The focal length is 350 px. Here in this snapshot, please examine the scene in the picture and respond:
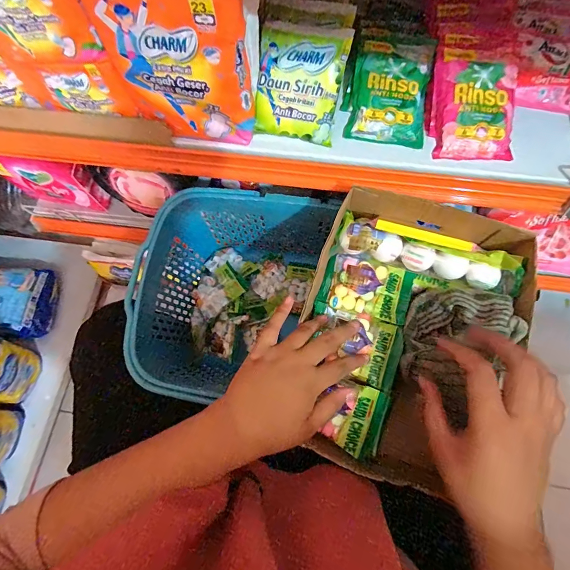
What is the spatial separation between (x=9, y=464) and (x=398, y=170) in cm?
111.2

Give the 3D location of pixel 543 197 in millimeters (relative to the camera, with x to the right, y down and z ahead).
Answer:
(314, -107, 411)

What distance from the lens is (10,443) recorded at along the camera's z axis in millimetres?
872

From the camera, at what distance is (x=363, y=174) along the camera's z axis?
426 millimetres

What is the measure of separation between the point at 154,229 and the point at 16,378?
67.5 cm

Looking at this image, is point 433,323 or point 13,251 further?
point 13,251

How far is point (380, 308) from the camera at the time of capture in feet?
1.263

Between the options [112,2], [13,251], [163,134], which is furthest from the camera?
[13,251]

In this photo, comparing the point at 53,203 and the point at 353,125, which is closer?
the point at 353,125

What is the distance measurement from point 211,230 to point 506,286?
452mm

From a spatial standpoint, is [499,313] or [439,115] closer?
[499,313]

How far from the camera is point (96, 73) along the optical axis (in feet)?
1.212

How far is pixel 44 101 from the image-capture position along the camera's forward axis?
1.424 feet

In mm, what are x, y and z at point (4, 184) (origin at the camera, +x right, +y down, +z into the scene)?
(-792, -283, 976)

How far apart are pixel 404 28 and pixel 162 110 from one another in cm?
32.7

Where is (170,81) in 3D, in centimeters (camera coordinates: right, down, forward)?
(-11.9, -21.1, 35.3)

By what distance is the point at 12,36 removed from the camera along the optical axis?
337 millimetres

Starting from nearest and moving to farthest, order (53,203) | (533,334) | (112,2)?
(112,2)
(53,203)
(533,334)

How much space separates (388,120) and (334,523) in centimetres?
44.3

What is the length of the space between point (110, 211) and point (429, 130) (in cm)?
64.2

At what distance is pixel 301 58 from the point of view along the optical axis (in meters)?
0.375

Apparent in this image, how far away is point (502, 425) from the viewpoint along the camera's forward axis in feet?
0.824

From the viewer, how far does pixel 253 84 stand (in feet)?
1.257
